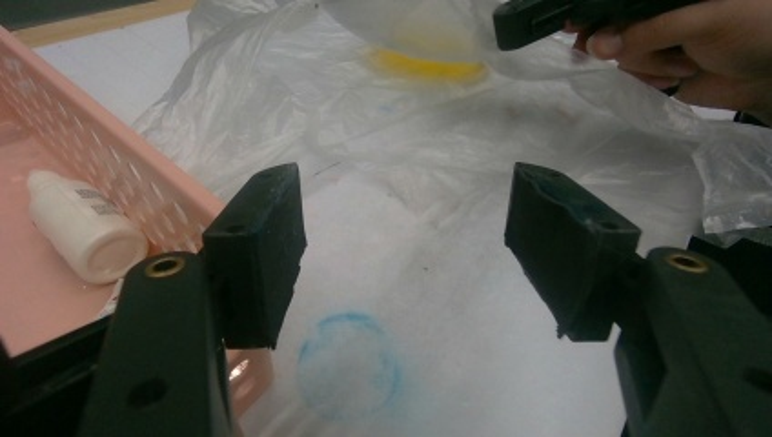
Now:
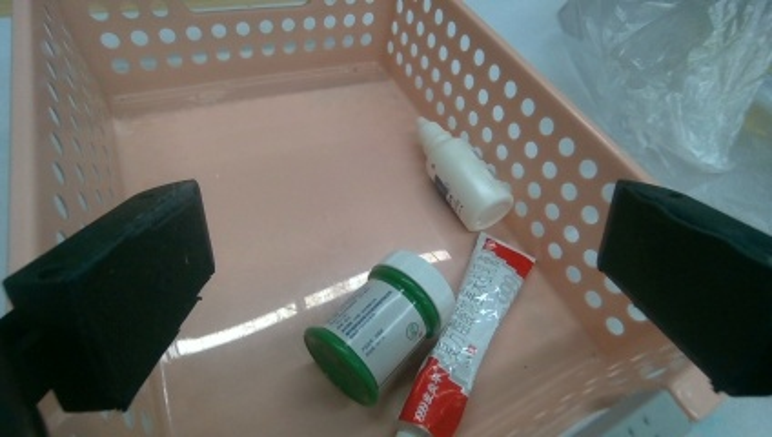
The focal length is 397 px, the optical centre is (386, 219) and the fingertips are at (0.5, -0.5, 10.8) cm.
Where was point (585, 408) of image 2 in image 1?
out of view
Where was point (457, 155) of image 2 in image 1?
[51, 202]
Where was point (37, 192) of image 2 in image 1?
out of view
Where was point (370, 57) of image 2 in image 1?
[5, 117]
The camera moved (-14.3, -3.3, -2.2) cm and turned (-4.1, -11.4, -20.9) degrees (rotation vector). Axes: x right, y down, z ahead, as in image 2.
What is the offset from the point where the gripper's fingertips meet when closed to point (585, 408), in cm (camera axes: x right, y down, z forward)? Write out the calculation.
Match in image 1: out of view, so can't triangulate
Depth ≈ 13.0 cm
Right of the camera = (x − centre x) × depth ÷ focal length = (585 − 386) × 13.0 ÷ 397 = 6.5 cm
Down from the camera = (y − centre y) × depth ÷ focal length = (408 − 219) × 13.0 ÷ 397 = 6.2 cm
Offset = (right, down, depth) − fingertips = (6.5, 6.2, 13.0) − (0.5, -0.5, 10.8) = (6.0, 6.7, 2.2) cm
If I closed now, would that point be between the fingertips? no
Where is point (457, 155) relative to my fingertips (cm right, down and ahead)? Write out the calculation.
Match in image 1: (51, 202)
Lens distortion: small
Without the rotation = (51, 202) rotated by (4.1, 11.4, 20.9) degrees = (192, 86)
Disparity in x = 192 − 457 = -265 px
Pixels from centre = 192 − 386 = -194 px
Depth = (focal length × move right − pixels from centre × move ahead) ÷ disparity = (397 × (-14.3) − (-194) × (-2.2)) ÷ (-265) = (-5677.1 − 426.8) ÷ (-265) = -6103.9 ÷ (-265) = 23.0 cm
Right of the camera = (x − centre x) × depth ÷ focal length = (457 − 386) × 23.0 ÷ 397 = 4.1 cm
Down from the camera = (y − centre y) × depth ÷ focal length = (155 − 219) × 23.0 ÷ 397 = -3.7 cm
Offset = (right, down, depth) − fingertips = (4.1, -3.7, 23.0) − (0.5, -0.5, 10.8) = (3.6, -3.2, 12.2) cm
If I closed now, would that point be between the fingertips? no
